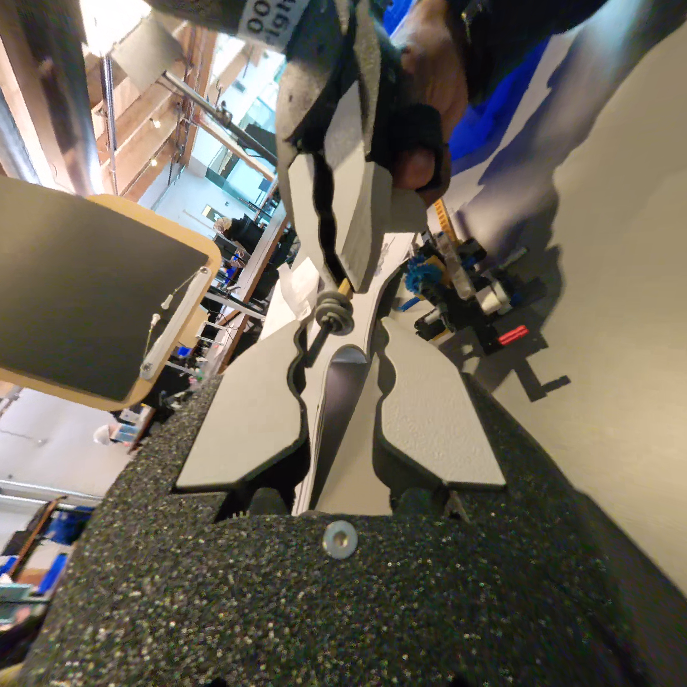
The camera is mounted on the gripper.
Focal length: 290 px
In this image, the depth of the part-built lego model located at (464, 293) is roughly 16.1cm.
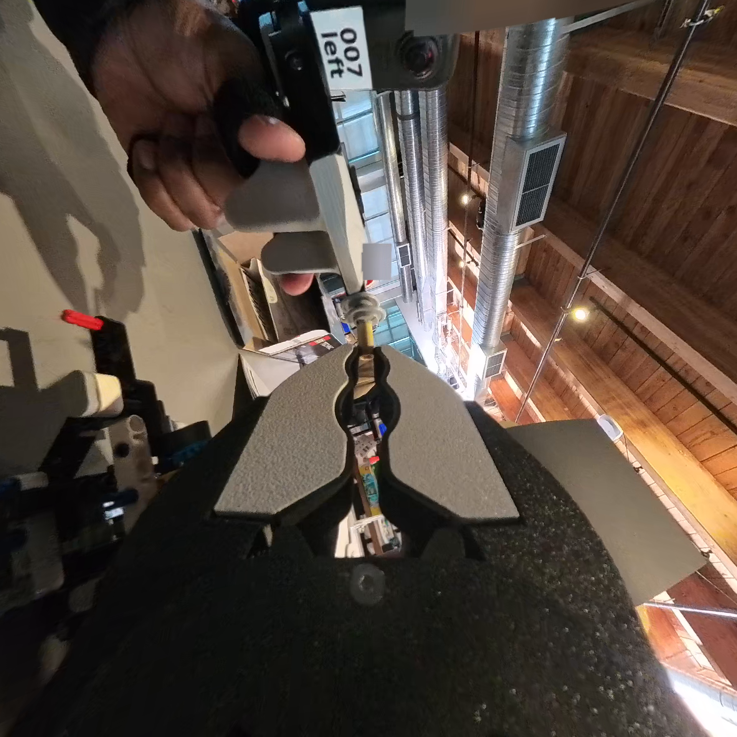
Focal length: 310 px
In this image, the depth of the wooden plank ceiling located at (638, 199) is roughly 250.7cm.
